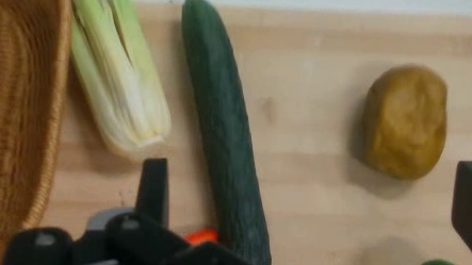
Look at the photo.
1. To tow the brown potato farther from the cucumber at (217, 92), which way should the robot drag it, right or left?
right
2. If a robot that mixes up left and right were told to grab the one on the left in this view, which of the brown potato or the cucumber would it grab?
the brown potato
